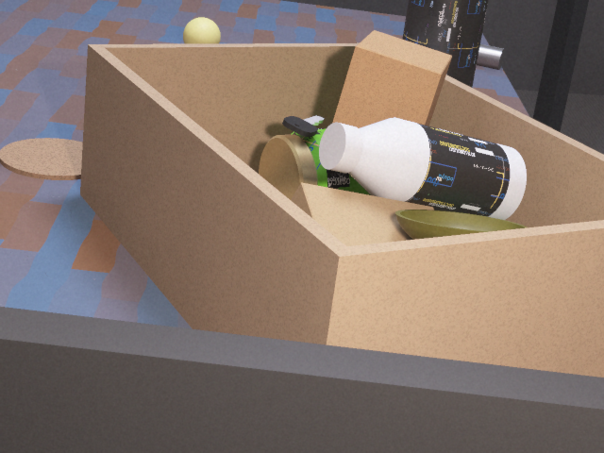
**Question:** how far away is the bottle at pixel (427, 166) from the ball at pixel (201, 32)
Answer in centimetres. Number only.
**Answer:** 63.5

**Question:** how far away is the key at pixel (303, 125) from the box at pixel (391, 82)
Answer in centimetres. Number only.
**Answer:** 8.5

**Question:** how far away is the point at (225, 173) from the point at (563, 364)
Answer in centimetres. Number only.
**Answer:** 22.2

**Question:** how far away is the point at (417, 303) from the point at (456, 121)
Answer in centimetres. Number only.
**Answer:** 32.0

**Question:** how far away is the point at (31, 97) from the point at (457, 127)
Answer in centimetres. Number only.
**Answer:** 44.7

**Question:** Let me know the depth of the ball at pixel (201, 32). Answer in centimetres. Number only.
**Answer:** 129.6

